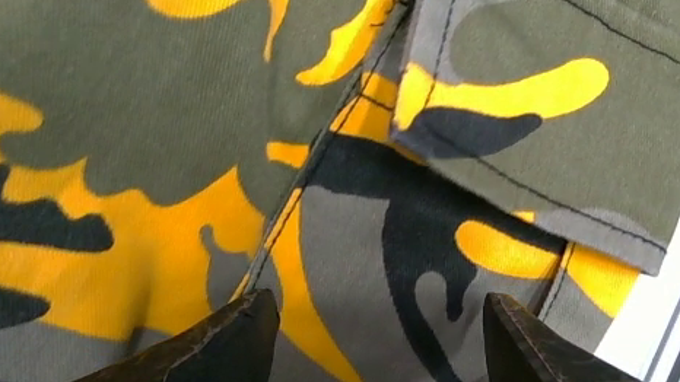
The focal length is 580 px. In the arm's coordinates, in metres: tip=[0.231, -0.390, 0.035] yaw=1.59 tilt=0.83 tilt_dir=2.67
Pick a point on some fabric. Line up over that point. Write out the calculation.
Fabric: pixel (385, 105)
Going straight down, the gripper lands at: (369, 302)
Gap right in the image ≈ 0.003 m
Gap up in the image ≈ 0.052 m
Image right, in the arm's axes = (cos(yaw), sin(yaw)) = (cos(1.59), sin(1.59)) = (-0.019, 1.000)
Image up, in the arm's axes = (-sin(yaw), cos(yaw)) = (-1.000, -0.019)
Move = gap right · image right + gap up · image up = 0.003 · (-0.019, 1.000) + 0.052 · (-1.000, -0.019) = (-0.052, 0.002) m
New position = tip + move = (0.231, -0.390) + (-0.052, 0.002) = (0.179, -0.388) m
Length of the move = √((-0.052)² + 0.002²) = 0.052 m
Lined up before moving (within 0.02 m)? 0.052 ≥ 0.02, so no
